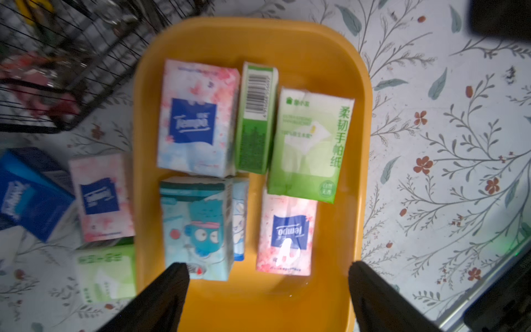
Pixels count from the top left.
Give the horizontal offset in the image from the fingertips to the light blue pack at (196,199). In millimeters, please.
49mm left.
Give the horizontal offset in the image from the fingertips to the pink packet at (288,213). In millimeters, please.
21mm right.
Suppose you drive the end effector forward by 30mm. Would you still come up short of the pink packet at (288,213)?
Yes.
What distance separates the light blue pack at (196,199) from the camera, in millimeters?
135mm.
How much higher or lower than the tool line is the light blue pack at (196,199), as seen by the wrist camera, in millimeters?
7mm up.
